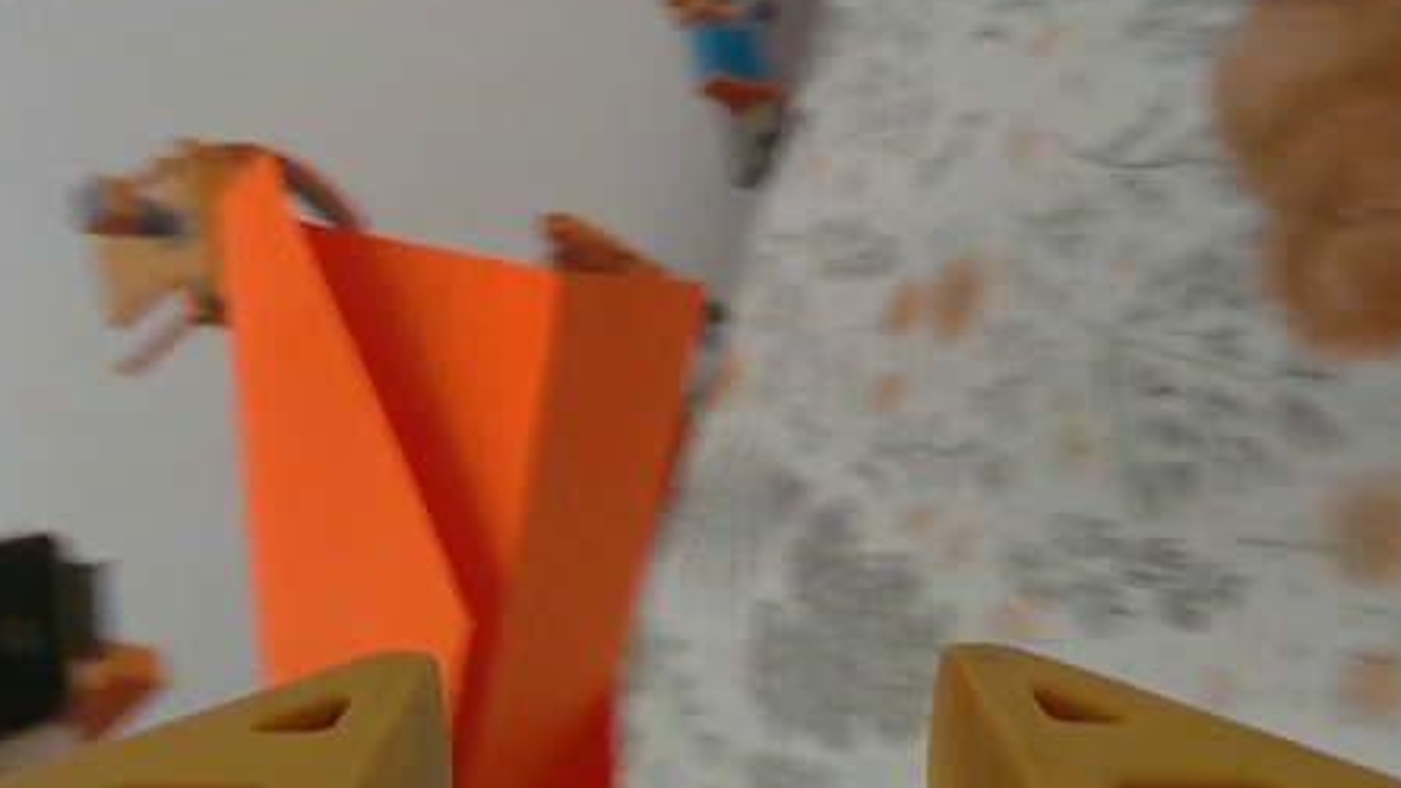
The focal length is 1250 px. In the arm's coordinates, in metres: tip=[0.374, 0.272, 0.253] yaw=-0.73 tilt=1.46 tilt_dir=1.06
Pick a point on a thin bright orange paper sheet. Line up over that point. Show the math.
Thin bright orange paper sheet: pixel (460, 416)
Spot straight below the gripper: right of the image
Offset right in the image ~ -0.080 m
Offset up in the image ~ 0.094 m
Image right, in the arm's axes = (cos(yaw), sin(yaw)) = (cos(-0.73), sin(-0.73)) = (0.745, -0.667)
Image up, in the arm's axes = (-sin(yaw), cos(yaw)) = (0.667, 0.745)
Move = offset right * image right + offset up * image up = -0.080 * (0.745, -0.667) + 0.094 * (0.667, 0.745) = (0.003, 0.123) m
Goal = tip + move = (0.374, 0.272) + (0.003, 0.123) = (0.377, 0.395) m
Distance to move = sqrt(0.003**2 + 0.123**2) = 0.123 m
Lined up before moving (within 0.02 m)? 0.123 >= 0.02, so no
